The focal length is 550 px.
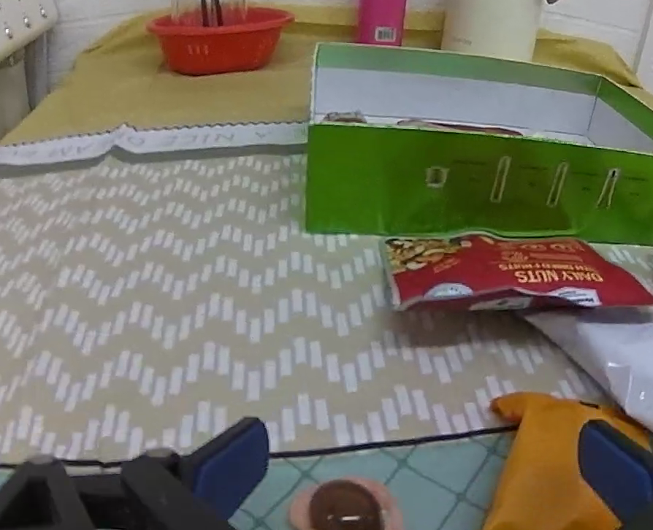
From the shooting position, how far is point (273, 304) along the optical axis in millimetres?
269

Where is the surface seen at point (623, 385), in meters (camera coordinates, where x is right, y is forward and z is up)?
(0.122, 0.198, -0.050)

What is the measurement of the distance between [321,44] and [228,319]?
29.0cm

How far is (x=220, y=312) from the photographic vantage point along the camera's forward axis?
0.262m

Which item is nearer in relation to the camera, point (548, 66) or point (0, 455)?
point (0, 455)

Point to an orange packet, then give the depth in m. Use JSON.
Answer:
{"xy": [551, 495], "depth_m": 0.149}

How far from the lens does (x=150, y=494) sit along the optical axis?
8.2 centimetres

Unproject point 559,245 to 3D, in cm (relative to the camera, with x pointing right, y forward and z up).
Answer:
(13.4, 29.4, 1.2)

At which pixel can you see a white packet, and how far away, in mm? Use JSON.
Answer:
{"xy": [642, 363], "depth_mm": 198}

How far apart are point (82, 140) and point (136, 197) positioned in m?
0.138

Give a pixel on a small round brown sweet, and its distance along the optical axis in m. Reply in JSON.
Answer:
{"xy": [346, 520], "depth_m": 0.162}

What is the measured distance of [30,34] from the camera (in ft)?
1.903

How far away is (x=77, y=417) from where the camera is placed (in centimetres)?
20.6

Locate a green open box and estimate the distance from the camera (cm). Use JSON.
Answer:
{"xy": [510, 187], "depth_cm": 30.3}

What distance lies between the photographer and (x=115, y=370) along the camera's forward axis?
0.229 meters

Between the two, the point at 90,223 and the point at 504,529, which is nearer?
the point at 504,529

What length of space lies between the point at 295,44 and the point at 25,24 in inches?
14.81

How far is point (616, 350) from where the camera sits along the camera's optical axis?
20.8 centimetres

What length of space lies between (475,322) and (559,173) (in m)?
0.110

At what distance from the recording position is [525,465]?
0.159m

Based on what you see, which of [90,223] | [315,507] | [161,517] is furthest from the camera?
[90,223]
